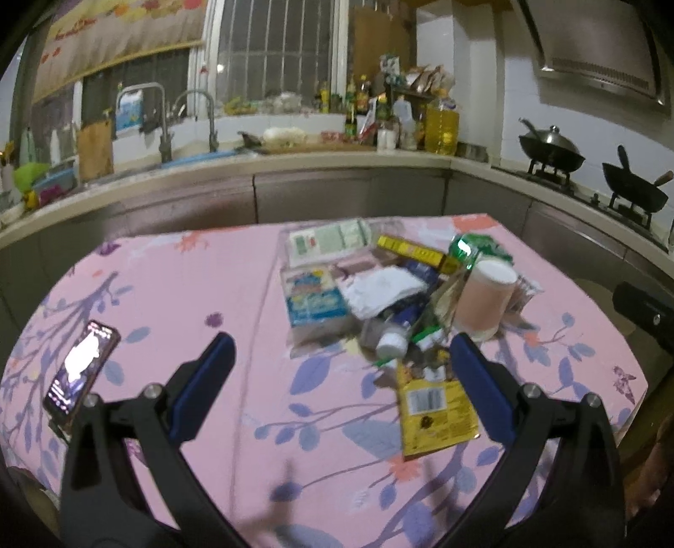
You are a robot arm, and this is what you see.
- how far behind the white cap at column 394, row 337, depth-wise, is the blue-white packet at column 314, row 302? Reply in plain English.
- The extra depth of the blue-white packet at column 314, row 302 over the white cap at column 394, row 337 is 4.6 cm.
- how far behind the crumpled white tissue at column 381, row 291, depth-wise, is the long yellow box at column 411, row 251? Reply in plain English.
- The extra depth of the long yellow box at column 411, row 251 over the crumpled white tissue at column 381, row 291 is 8.8 cm.
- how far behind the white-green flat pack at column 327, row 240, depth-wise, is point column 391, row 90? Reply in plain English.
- The extra depth of point column 391, row 90 over the white-green flat pack at column 327, row 240 is 69.6 cm.
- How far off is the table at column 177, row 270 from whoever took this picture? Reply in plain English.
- Measured from the camera, the table at column 177, row 270 is 37.5 cm away.
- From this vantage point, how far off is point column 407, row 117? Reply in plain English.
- From the viewpoint of this photo, point column 407, row 117 is 107.8 cm away.
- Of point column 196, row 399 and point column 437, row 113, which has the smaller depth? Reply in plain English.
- Of point column 437, row 113 and point column 196, row 399, the one nearer the lens is point column 196, row 399.
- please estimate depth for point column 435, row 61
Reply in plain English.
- From the look of it, point column 435, row 61 is 104.4 cm from the camera.
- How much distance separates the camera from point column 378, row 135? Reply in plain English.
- The depth of point column 378, row 135 is 103.8 cm.
